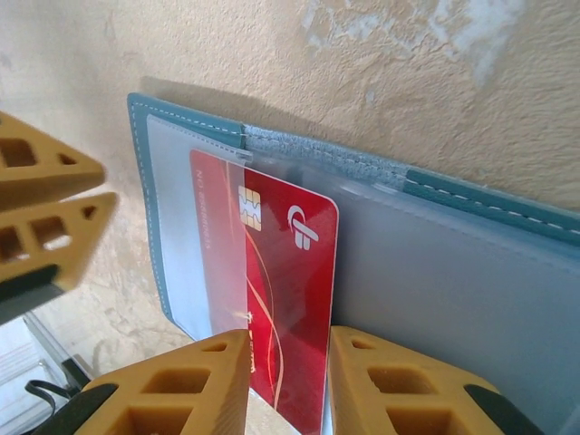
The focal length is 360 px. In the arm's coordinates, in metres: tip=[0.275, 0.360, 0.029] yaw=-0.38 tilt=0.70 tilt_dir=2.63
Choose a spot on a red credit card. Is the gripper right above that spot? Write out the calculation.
Red credit card: at (290, 273)
Going straight down, the gripper lands at: (302, 333)
Gap right in the picture ≈ -0.004 m
Gap up in the picture ≈ 0.018 m
Picture right, in the arm's axes = (cos(yaw), sin(yaw)) = (cos(-0.38), sin(-0.38)) = (0.929, -0.371)
Picture up, in the arm's axes = (-sin(yaw), cos(yaw)) = (0.371, 0.929)
Move = gap right * picture right + gap up * picture up = -0.004 * (0.929, -0.371) + 0.018 * (0.371, 0.929) = (0.003, 0.018) m
New position = tip + move = (0.275, 0.360) + (0.003, 0.018) = (0.278, 0.378) m
Length of the move = sqrt(0.003^2 + 0.018^2) = 0.018 m
Lined up (within 0.02 m)? 0.018 < 0.02, so yes
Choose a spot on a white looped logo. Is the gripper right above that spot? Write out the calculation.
White looped logo: at (304, 227)
Going straight down, the gripper lands at: (302, 333)
Gap right in the picture ≈ 0.001 m
Gap up in the picture ≈ 0.032 m
Picture right, in the arm's axes = (cos(yaw), sin(yaw)) = (cos(-0.38), sin(-0.38)) = (0.929, -0.371)
Picture up, in the arm's axes = (-sin(yaw), cos(yaw)) = (0.371, 0.929)
Move = gap right * picture right + gap up * picture up = 0.001 * (0.929, -0.371) + 0.032 * (0.371, 0.929) = (0.013, 0.029) m
New position = tip + move = (0.275, 0.360) + (0.013, 0.029) = (0.288, 0.389) m
Length of the move = sqrt(0.013^2 + 0.029^2) = 0.032 m
Lined up (within 0.02 m)? 0.032 >= 0.02, so no
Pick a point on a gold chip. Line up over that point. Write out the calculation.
Gold chip: at (248, 210)
Going straight down, the gripper lands at: (302, 333)
Gap right in the picture ≈ -0.018 m
Gap up in the picture ≈ 0.032 m
Picture right, in the arm's axes = (cos(yaw), sin(yaw)) = (cos(-0.38), sin(-0.38)) = (0.929, -0.371)
Picture up, in the arm's axes = (-sin(yaw), cos(yaw)) = (0.371, 0.929)
Move = gap right * picture right + gap up * picture up = -0.018 * (0.929, -0.371) + 0.032 * (0.371, 0.929) = (-0.005, 0.036) m
New position = tip + move = (0.275, 0.360) + (-0.005, 0.036) = (0.270, 0.396) m
Length of the move = sqrt((-0.005)^2 + 0.036^2) = 0.036 m
Lined up already (within 0.02 m)? 0.036 >= 0.02, so no
